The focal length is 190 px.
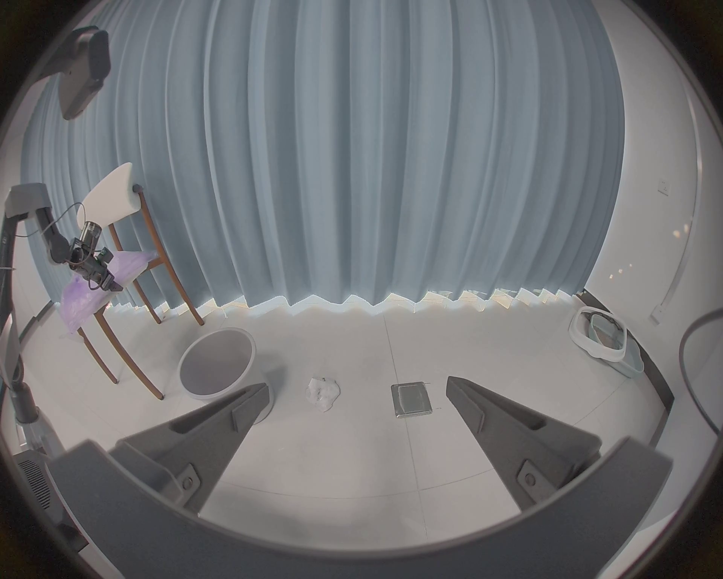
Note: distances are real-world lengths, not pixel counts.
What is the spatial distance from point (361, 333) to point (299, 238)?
1.580 ft

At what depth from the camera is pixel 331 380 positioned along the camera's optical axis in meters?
0.61

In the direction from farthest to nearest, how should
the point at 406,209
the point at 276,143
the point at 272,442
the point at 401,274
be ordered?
1. the point at 401,274
2. the point at 406,209
3. the point at 276,143
4. the point at 272,442

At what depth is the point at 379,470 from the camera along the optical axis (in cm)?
39.6

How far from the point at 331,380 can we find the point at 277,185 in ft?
2.32

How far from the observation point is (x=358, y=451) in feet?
1.44

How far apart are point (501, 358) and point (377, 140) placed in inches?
37.09

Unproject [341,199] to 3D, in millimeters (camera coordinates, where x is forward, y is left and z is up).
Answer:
(670, 67, 335)

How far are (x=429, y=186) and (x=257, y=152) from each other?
26.01 inches

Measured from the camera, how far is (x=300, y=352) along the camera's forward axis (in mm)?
721

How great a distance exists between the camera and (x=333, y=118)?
49.7 cm

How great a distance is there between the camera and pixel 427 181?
646mm

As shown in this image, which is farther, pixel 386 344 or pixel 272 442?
pixel 386 344

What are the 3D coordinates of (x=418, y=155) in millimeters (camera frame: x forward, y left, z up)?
(601, -213, 491)

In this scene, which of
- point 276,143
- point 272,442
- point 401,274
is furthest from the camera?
point 401,274

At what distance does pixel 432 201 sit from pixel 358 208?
0.28 m

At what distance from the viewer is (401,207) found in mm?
715

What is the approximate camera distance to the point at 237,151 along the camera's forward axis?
1.821 ft

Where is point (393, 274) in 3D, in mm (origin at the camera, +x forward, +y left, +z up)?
(892, -156, 81)

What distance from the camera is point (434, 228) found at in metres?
0.72

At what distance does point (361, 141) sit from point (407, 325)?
2.452 ft

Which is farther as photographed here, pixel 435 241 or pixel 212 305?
pixel 212 305

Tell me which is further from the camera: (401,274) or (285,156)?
(401,274)
